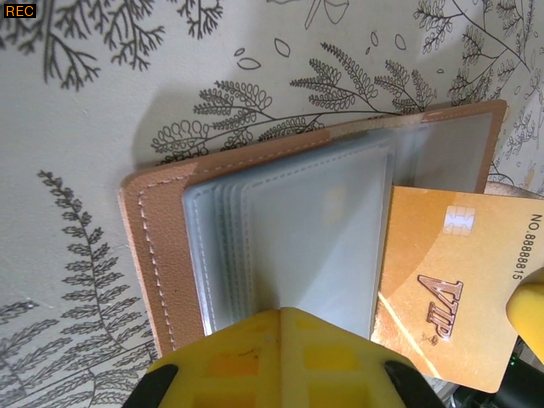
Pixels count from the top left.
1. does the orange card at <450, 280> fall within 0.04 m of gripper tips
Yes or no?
No
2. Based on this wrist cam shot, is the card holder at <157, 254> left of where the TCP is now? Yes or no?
Yes
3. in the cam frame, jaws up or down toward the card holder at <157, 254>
Up
